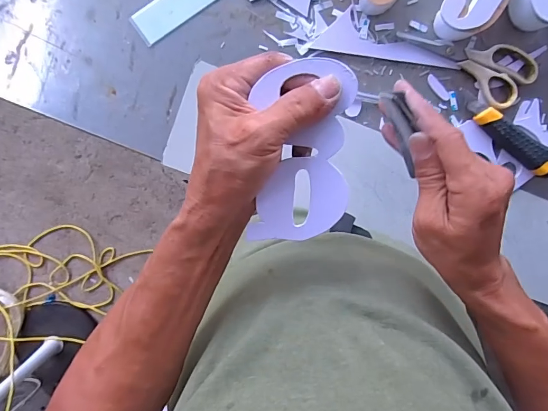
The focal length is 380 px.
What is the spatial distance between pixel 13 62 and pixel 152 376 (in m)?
0.412

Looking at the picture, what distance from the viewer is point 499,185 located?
23.5 cm

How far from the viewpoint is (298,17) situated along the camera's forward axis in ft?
1.497

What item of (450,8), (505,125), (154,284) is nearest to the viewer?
(154,284)

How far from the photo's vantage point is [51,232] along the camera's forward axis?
1.296 m

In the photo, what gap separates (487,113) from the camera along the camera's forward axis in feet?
1.507

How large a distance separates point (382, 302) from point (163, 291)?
0.163 meters

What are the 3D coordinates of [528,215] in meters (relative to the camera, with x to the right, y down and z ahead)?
(0.359, 0.014, 0.507)

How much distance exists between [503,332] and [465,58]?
34.3 cm

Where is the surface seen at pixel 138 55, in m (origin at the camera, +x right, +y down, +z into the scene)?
(-0.166, -0.187, 0.469)

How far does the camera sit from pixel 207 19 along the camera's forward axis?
456 millimetres

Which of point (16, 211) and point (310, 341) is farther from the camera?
point (16, 211)

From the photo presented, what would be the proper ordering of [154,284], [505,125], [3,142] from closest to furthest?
1. [154,284]
2. [505,125]
3. [3,142]

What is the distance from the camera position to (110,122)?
0.481 metres

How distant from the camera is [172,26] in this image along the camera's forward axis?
0.459 metres

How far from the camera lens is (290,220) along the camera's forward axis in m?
0.270

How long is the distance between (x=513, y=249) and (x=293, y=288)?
388 millimetres

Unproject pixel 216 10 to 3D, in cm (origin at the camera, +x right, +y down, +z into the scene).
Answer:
(-6.9, -23.8, 45.4)

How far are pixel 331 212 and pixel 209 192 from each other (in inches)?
3.45

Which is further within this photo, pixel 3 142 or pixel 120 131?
pixel 3 142

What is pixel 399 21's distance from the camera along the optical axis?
18.01 inches

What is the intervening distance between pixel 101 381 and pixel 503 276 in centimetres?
30.5

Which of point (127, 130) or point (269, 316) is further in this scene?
point (127, 130)
